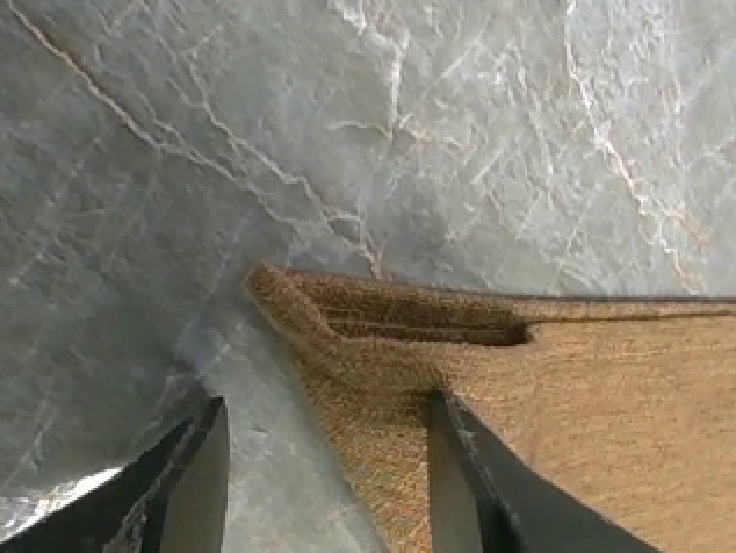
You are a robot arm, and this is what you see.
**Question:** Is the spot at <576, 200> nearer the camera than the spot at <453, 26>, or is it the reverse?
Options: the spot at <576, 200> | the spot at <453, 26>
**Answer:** the spot at <453, 26>

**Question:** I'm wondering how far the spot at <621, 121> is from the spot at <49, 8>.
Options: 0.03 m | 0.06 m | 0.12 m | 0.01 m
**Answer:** 0.12 m

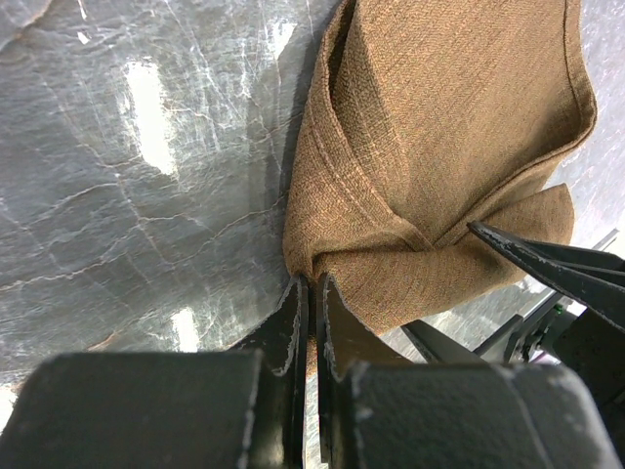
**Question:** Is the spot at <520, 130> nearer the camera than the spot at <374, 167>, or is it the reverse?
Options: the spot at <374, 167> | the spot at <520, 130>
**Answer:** the spot at <374, 167>

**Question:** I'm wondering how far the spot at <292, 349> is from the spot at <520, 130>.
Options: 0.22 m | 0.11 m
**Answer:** 0.22 m

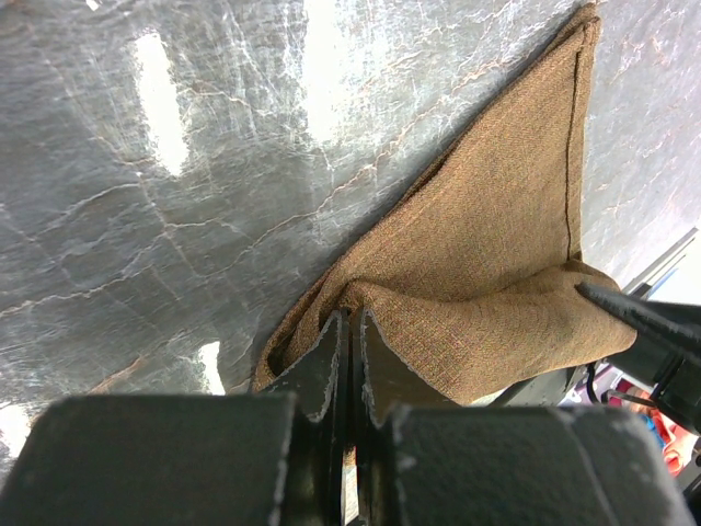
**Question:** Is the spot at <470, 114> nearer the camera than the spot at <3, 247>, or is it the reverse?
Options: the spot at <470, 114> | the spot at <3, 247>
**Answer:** the spot at <3, 247>

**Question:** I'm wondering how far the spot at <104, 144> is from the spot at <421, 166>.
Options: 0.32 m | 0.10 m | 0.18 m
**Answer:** 0.10 m

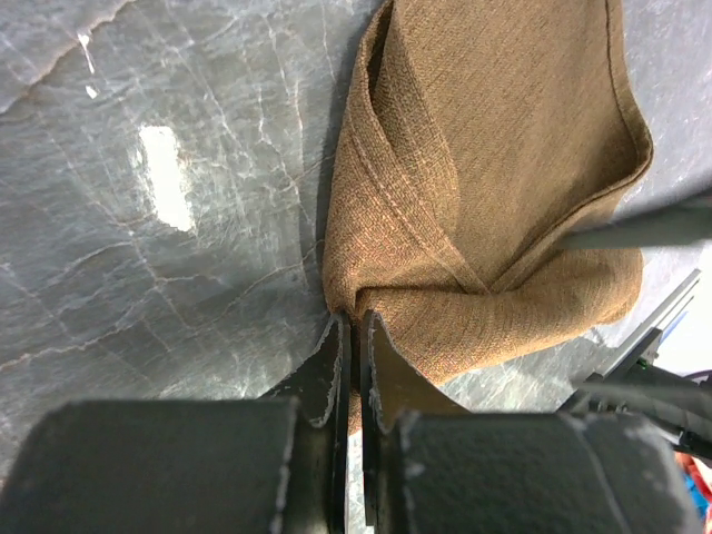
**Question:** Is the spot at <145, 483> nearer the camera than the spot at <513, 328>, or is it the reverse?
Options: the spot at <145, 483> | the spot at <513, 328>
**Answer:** the spot at <145, 483>

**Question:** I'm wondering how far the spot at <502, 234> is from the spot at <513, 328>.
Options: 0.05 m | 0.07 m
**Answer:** 0.05 m

